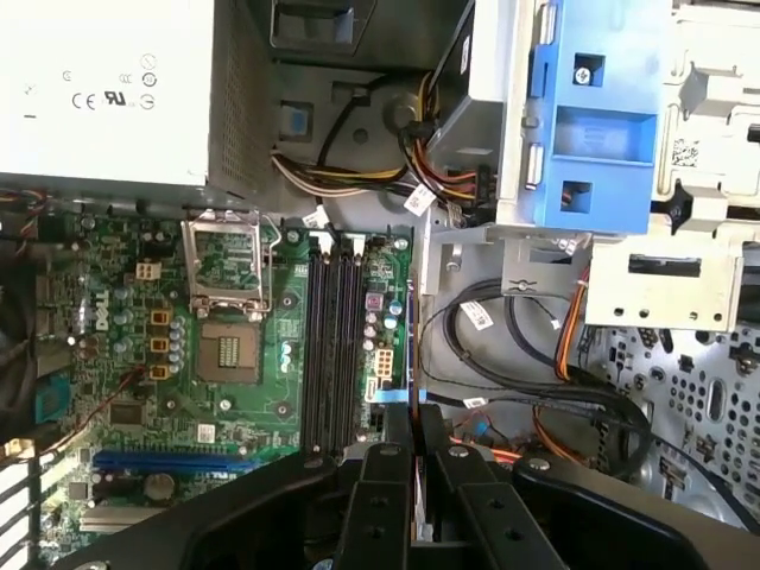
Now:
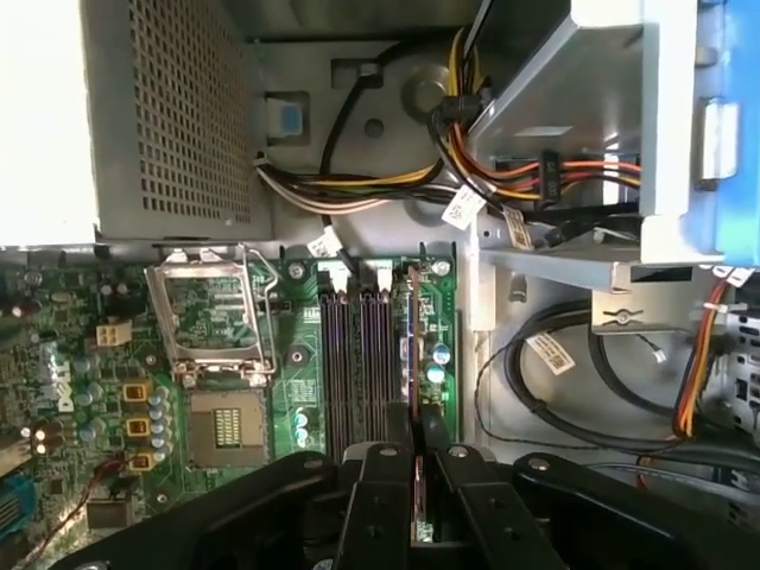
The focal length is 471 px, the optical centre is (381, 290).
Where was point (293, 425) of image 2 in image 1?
[279, 354]
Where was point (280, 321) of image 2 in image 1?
[277, 273]
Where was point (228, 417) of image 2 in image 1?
[229, 344]
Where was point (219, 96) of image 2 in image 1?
[257, 104]
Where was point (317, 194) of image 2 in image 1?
[314, 180]
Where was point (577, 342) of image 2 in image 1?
[497, 309]
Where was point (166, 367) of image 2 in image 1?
[186, 301]
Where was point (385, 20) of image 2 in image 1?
[375, 59]
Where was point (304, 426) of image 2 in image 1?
[288, 354]
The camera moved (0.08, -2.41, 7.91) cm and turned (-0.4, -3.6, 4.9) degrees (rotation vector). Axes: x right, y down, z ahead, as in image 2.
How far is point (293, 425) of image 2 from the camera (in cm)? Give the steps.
In image 1: (279, 354)
Lens distortion: small
With the camera's turn undone = (279, 354) rotated by (0.4, 3.6, -4.9) degrees = (315, 357)
Parallax in y = 357 - 425 = -68 px
Pixels from centre = 357 - 290 = 67 px
Depth = (focal length * move down - pixels from centre * move ahead) / parallax = (471 * (-2.41) - 67 * 7.91) / (-68) = (-1135.11 - 529.97) / (-68) = -1665.08 / (-68) = 24.5 cm
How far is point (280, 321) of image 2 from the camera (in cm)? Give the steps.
In image 1: (277, 273)
Lens distortion: small
With the camera's turn undone = (277, 273) rotated by (0.4, 3.6, -4.9) degrees = (306, 278)
Parallax in y = 278 - 321 = -43 px
Pixels from centre = 278 - 290 = -12 px
Depth = (focal length * move down - pixels from centre * move ahead) / parallax = (471 * (-2.41) - (-12) * 7.91) / (-43) = (-1135.11 - (-94.92)) / (-43) = -1040.19 / (-43) = 24.2 cm
